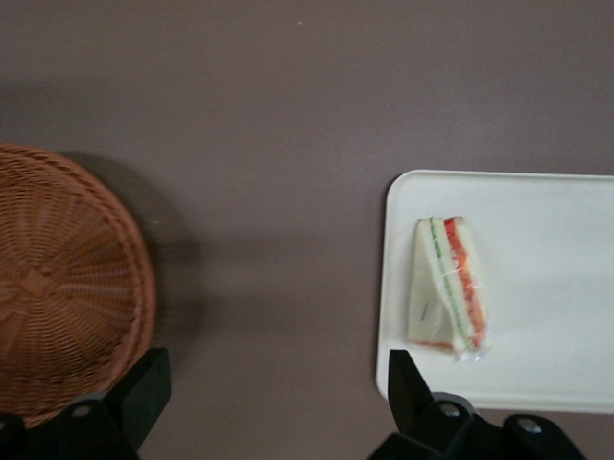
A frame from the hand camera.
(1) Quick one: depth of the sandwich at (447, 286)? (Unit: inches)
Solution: 15.5 in.
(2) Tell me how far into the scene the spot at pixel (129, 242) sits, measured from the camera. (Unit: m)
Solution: 0.364 m.
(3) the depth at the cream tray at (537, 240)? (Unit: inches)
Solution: 16.1 in.
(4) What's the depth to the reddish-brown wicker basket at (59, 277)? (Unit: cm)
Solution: 41.3 cm.
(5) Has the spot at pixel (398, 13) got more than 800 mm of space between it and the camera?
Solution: No.
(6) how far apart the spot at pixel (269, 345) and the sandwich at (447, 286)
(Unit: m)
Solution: 0.210 m.
